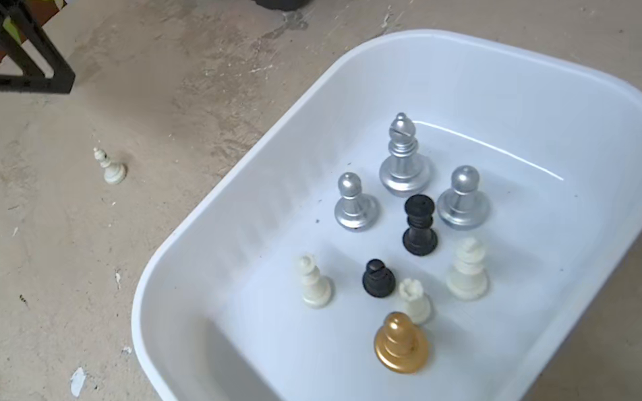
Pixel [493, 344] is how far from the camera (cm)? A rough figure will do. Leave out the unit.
26
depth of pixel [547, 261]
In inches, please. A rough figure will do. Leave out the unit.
11
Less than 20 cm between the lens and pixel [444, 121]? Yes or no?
No
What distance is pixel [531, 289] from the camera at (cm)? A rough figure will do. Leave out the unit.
27
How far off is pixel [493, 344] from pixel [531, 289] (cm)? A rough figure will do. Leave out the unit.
3
